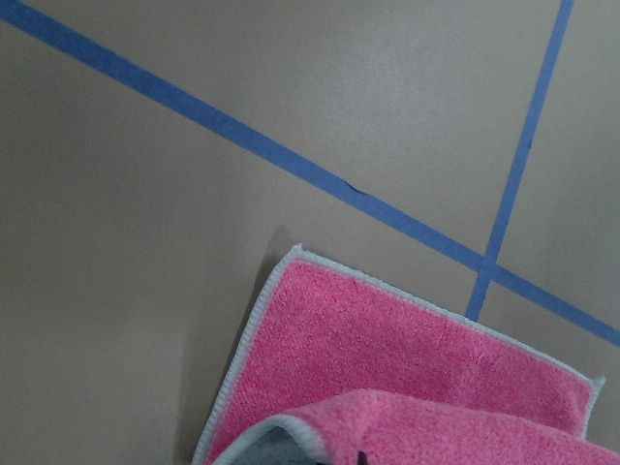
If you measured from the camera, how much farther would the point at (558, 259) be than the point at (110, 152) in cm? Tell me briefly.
10.1 centimeters behind.
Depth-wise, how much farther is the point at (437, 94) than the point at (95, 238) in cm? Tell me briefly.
Looks like 6.8 centimeters.
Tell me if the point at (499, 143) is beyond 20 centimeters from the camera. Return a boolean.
True
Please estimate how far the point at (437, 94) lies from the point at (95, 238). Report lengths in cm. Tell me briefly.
About 19.1 centimeters, straight-line.
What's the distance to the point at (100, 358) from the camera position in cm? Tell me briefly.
Looks like 18.4 centimeters.
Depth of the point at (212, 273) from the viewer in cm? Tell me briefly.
Estimated at 20.2 centimeters.
